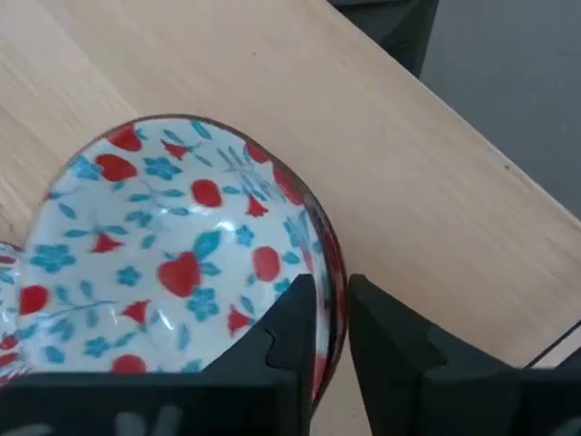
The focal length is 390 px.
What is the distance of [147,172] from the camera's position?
0.15 meters

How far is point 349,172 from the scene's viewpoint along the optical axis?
18.2 centimetres

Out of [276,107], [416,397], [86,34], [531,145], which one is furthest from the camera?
[531,145]

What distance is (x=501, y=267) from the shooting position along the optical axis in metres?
0.17

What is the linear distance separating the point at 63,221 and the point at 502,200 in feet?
0.58

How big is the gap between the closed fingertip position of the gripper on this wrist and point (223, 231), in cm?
7.2

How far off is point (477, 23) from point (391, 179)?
1265 mm

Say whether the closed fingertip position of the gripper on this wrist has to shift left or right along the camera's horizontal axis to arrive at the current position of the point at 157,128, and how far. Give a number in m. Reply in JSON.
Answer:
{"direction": "left", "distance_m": 0.055}

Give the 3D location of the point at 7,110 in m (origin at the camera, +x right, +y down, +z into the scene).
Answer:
(-0.165, -0.062, 0.227)

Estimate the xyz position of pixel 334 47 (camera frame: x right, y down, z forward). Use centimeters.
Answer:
(2.1, -8.1, 18.8)

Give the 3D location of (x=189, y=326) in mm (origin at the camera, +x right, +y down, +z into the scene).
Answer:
(-44, 47, 170)

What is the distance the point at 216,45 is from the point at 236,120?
4.2 cm

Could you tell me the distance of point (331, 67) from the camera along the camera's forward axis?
18.8cm

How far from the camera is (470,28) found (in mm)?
1183

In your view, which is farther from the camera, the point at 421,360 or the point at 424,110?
the point at 424,110

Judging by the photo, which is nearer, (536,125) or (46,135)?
(46,135)

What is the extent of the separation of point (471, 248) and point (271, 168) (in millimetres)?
101

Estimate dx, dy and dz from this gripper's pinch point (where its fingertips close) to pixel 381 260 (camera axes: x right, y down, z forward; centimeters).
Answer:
(3.0, 0.0, 6.8)

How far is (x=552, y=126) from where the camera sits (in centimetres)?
112.1

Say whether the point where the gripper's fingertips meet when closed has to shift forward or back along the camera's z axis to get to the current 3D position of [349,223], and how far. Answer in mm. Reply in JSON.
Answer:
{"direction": "forward", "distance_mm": 72}

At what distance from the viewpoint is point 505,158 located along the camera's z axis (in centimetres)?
17.0

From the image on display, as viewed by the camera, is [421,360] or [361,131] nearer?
[421,360]

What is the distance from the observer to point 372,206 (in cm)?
17.9

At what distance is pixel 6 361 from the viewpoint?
0.35 meters

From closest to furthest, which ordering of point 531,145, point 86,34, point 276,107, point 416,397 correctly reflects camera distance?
point 416,397 < point 276,107 < point 86,34 < point 531,145

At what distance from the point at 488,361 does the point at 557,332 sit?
0.13 meters

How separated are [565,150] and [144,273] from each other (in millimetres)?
1285
